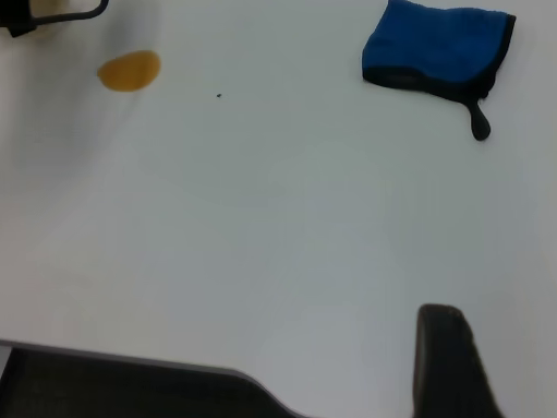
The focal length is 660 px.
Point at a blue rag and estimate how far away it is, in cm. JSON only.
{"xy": [446, 54], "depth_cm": 59.3}
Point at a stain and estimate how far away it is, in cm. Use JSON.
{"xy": [131, 71], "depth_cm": 62.5}
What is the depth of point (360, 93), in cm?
59.2
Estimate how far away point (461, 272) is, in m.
0.497
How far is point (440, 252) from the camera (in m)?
0.506
